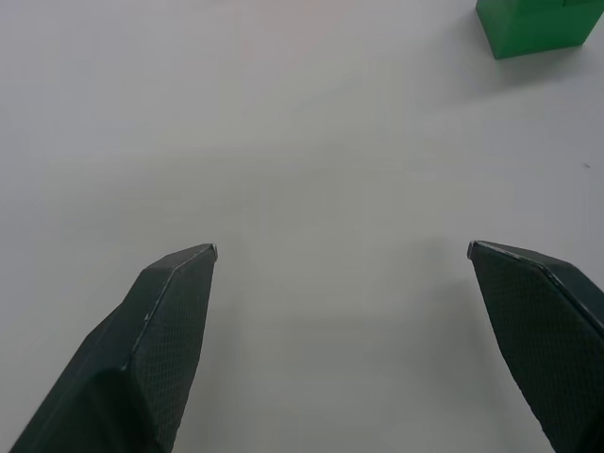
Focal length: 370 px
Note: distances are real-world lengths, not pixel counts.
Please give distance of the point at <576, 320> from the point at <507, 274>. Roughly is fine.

21mm

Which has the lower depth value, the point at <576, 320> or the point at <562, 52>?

The point at <576, 320>

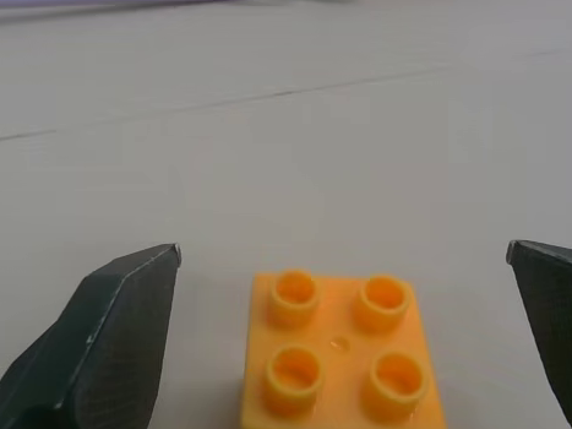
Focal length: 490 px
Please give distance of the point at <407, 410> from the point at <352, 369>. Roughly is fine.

11mm

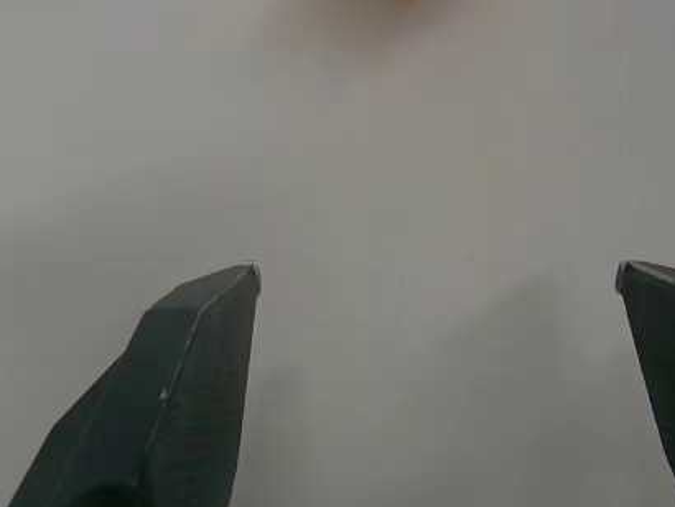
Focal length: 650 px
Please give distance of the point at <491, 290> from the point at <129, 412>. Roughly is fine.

67mm

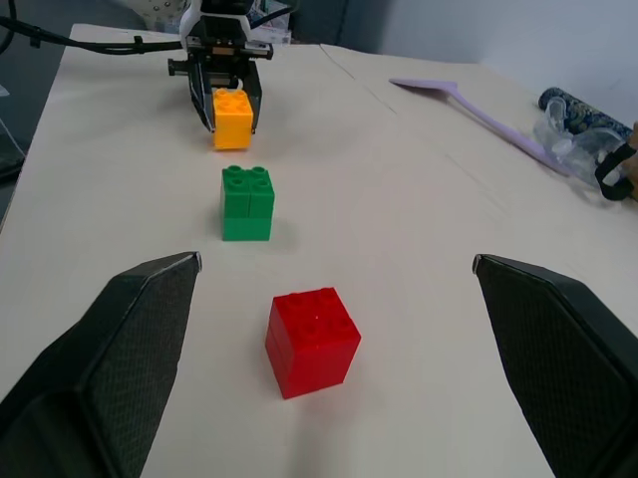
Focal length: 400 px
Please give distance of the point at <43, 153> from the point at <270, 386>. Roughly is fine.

247mm

